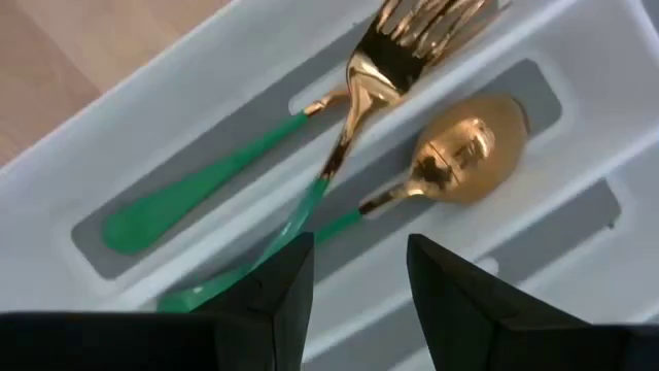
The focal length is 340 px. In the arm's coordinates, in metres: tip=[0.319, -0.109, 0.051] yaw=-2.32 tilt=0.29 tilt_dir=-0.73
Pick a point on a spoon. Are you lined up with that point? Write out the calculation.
Spoon: at (469, 144)
Where the gripper would land: (353, 219)
Error right in the image ≈ 0.051 m
Error up in the image ≈ 0.035 m
Image right, in the arm's axes = (cos(yaw), sin(yaw)) = (cos(-2.32), sin(-2.32)) = (-0.681, -0.732)
Image up, in the arm's axes = (-sin(yaw), cos(yaw)) = (0.732, -0.681)
Move = error right * image right + error up * image up = 0.051 * (-0.681, -0.732) + 0.035 * (0.732, -0.681) = (-0.009, -0.061) m
New position = tip + move = (0.319, -0.109) + (-0.009, -0.061) = (0.310, -0.170) m
Distance to move = sqrt((-0.009)^2 + (-0.061)^2) = 0.062 m
Lined up (within 0.02 m)? 0.062 >= 0.02, so no
